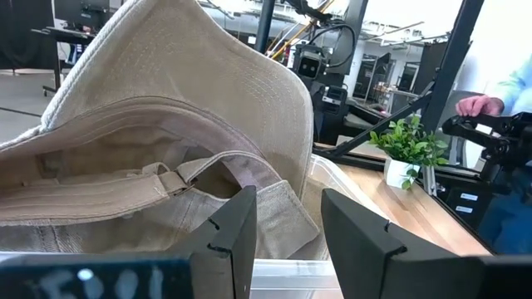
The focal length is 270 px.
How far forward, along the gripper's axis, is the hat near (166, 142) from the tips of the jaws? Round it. About 3 inches.
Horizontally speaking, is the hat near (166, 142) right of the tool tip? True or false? False.
